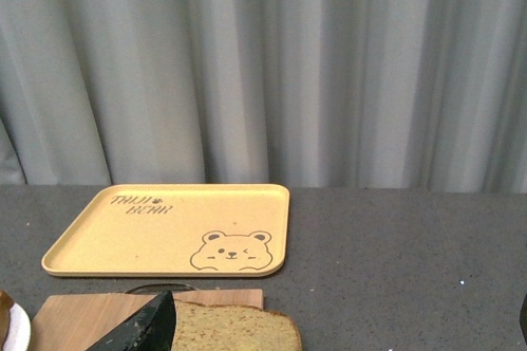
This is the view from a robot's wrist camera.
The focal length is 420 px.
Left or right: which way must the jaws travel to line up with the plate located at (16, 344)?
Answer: left
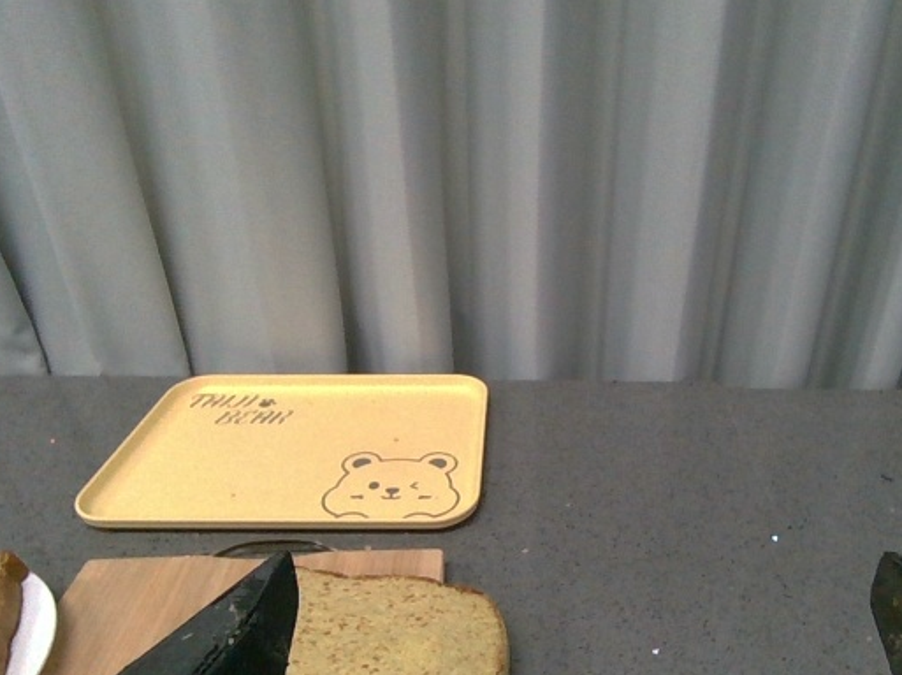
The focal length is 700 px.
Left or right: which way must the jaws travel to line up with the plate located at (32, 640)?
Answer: left
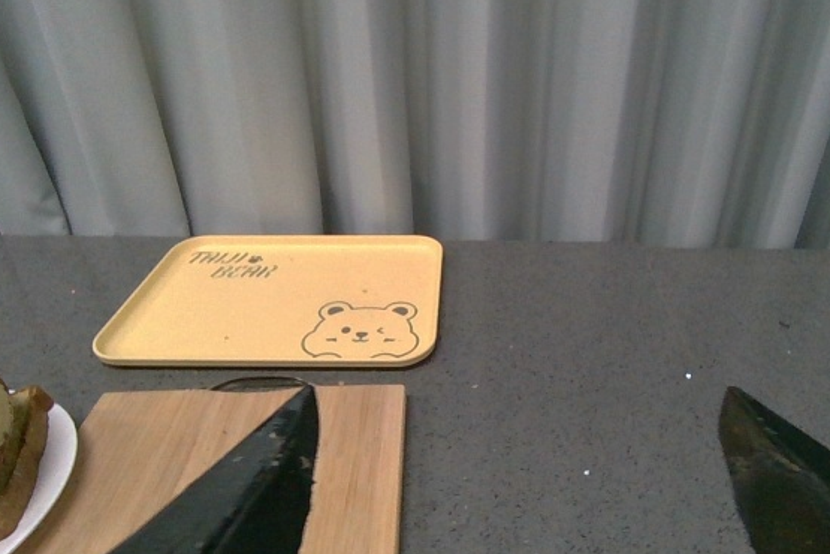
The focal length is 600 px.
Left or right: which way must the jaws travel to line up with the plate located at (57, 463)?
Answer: left
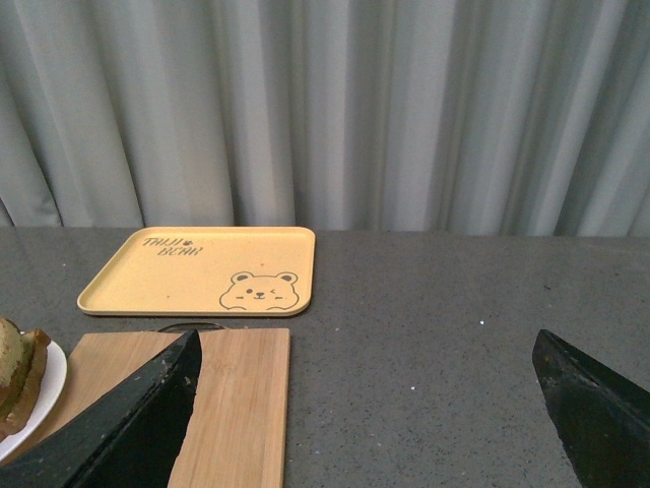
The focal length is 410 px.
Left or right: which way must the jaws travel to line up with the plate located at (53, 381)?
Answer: left
